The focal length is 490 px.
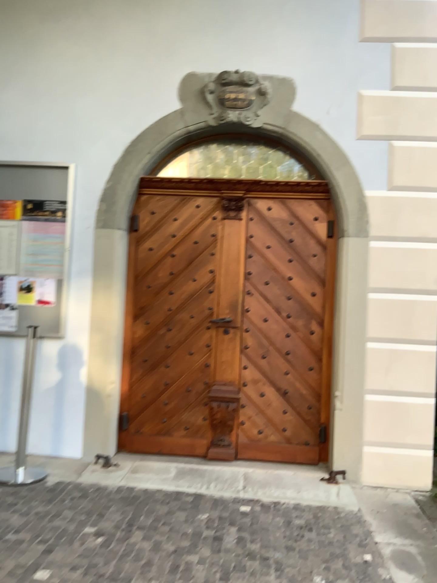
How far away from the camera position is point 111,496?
3225mm

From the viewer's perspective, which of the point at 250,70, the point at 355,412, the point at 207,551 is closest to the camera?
the point at 207,551

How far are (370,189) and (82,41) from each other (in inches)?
99.8

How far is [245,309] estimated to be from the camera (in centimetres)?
381

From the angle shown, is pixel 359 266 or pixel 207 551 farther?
pixel 359 266

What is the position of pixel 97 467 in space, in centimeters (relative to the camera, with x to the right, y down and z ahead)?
(-90, 136, 366)

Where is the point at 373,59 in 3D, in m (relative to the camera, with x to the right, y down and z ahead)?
(1.19, -1.72, 3.73)

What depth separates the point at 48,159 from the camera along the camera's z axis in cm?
378

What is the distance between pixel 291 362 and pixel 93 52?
288 cm

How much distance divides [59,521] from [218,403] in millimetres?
1385

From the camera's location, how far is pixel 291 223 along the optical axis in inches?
151

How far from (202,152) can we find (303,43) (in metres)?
1.13

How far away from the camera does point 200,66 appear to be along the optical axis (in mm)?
3795

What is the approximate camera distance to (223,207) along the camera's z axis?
3855 mm

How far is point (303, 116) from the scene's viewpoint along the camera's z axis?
3717 millimetres

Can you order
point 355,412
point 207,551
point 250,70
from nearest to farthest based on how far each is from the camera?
point 207,551 → point 355,412 → point 250,70

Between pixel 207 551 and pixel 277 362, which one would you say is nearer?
pixel 207 551

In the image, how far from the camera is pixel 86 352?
12.1 feet

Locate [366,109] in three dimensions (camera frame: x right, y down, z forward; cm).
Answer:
(113, -133, 369)

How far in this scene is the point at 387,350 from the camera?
357cm

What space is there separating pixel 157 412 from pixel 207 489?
71 cm

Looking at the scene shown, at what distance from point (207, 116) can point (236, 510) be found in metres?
2.81
